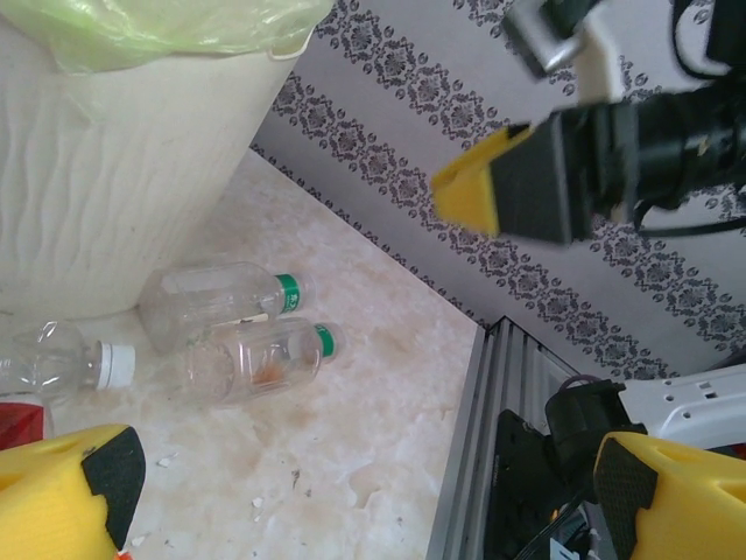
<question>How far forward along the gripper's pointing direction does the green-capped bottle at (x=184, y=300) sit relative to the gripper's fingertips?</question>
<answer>257 millimetres.</answer>
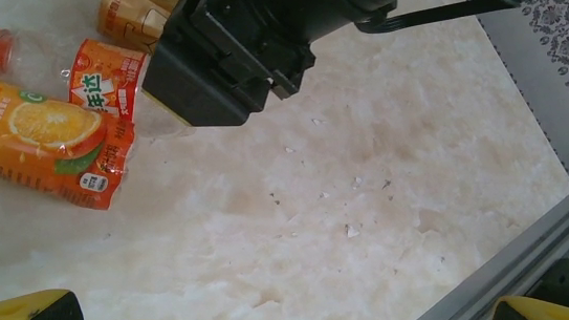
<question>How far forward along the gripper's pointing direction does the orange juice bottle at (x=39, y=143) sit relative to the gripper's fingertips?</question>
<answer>143 millimetres.</answer>
